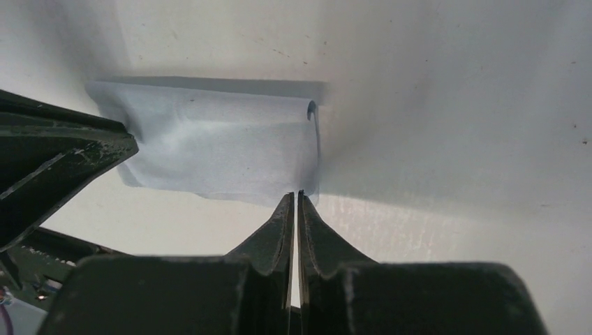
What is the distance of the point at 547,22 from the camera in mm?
96

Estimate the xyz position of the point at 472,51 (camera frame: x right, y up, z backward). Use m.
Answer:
(0.062, 0.041, -0.106)

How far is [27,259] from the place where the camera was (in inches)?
12.84

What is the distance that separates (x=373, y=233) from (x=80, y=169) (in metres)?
0.155

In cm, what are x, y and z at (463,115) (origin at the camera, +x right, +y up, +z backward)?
(6.4, 2.0, -11.7)

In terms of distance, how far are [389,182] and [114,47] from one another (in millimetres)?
156

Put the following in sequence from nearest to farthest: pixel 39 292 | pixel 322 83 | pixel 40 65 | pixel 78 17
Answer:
pixel 322 83
pixel 78 17
pixel 40 65
pixel 39 292

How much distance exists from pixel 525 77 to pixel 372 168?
0.217 ft

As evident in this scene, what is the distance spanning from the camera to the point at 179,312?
0.029 meters

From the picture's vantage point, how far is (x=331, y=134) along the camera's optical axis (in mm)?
140

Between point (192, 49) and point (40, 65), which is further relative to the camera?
point (40, 65)

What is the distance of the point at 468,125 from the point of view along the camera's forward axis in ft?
0.387

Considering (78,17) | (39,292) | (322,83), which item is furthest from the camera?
(39,292)

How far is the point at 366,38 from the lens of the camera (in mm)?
115

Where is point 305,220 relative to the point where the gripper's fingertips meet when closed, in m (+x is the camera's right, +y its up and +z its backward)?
(0.004, -0.002, 0.041)

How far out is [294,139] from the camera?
14.5 cm

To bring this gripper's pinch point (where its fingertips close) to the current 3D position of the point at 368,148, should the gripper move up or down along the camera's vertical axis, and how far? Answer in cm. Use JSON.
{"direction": "up", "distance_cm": 2.6}

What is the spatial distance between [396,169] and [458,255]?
0.184ft

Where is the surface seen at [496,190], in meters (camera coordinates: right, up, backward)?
(0.084, -0.010, -0.127)

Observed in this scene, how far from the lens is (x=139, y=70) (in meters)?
0.158

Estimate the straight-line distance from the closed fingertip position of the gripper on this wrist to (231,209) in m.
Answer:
0.055

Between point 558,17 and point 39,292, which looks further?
point 39,292

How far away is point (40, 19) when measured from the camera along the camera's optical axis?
6.43 inches

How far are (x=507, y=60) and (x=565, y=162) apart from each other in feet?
0.153

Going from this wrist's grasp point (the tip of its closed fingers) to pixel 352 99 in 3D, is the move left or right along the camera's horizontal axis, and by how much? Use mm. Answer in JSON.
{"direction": "right", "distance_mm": 25}

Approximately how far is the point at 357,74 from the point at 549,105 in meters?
0.070
